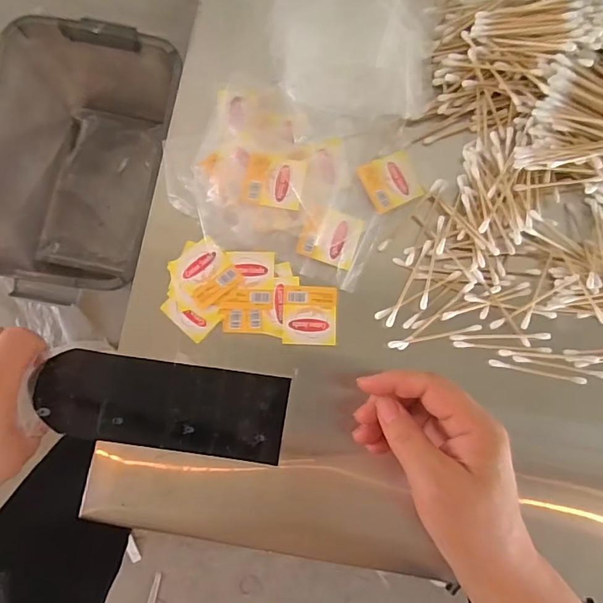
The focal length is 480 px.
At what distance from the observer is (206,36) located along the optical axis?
0.384m

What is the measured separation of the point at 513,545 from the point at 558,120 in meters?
0.280

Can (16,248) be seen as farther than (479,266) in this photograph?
Yes

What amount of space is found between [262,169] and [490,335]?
0.687ft

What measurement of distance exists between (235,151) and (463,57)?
187mm

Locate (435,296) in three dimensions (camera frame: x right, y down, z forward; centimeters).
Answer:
(9.9, -0.4, 35.9)

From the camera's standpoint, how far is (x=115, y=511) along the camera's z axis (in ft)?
1.093

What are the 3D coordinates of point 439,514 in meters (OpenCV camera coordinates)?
(0.076, 0.117, 0.265)

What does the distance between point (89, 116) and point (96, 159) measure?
0.222ft

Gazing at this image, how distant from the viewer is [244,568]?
0.753m

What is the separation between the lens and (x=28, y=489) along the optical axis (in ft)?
1.600

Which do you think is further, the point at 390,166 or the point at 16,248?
the point at 16,248

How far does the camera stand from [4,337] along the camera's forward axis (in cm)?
32.7

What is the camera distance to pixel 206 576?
753mm

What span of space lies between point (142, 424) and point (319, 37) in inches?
12.59

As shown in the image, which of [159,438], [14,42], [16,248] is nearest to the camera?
[159,438]

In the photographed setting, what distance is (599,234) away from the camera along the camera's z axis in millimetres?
365

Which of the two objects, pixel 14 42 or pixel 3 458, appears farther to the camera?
pixel 14 42

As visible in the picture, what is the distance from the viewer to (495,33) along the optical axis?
14.32 inches

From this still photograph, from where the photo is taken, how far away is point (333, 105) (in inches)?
14.59

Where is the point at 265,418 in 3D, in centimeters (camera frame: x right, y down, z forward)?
(-2.6, 8.4, 34.6)

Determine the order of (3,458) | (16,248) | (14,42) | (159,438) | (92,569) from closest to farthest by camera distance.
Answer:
(3,458)
(159,438)
(92,569)
(14,42)
(16,248)

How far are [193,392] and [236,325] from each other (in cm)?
5.7
